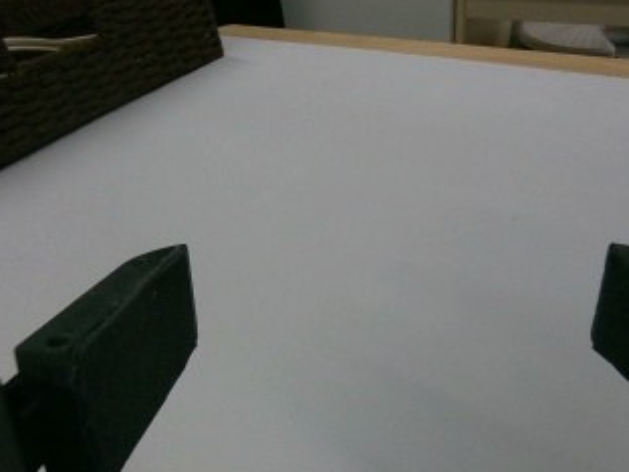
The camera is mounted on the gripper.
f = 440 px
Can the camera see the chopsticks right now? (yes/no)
No.
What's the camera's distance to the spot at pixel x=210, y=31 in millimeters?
Somewhere near 542 millimetres.
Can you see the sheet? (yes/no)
Yes.
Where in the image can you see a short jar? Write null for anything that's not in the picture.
null
